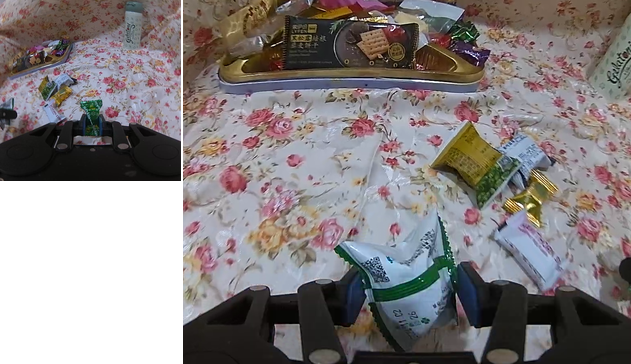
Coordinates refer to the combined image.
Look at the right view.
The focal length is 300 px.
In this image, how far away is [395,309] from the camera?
128 millimetres

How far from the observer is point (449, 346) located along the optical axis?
0.599 ft

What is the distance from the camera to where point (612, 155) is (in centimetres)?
30.7

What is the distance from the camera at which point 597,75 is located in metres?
0.394

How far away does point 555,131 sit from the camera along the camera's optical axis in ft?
1.026

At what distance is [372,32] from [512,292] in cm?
27.6

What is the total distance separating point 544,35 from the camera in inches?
16.54

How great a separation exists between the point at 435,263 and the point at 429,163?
144mm

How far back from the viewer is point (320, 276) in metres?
0.200

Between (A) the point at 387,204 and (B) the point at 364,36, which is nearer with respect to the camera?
(A) the point at 387,204

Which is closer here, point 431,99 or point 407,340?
point 407,340

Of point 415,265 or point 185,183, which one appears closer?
point 415,265

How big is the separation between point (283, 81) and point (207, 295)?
215mm

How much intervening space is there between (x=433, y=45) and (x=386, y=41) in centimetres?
5.5

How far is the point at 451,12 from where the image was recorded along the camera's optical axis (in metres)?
0.322

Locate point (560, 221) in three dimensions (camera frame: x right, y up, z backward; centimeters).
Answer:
(14.0, -3.5, -24.8)

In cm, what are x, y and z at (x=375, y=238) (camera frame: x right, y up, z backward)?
(-2.4, -4.2, -22.2)
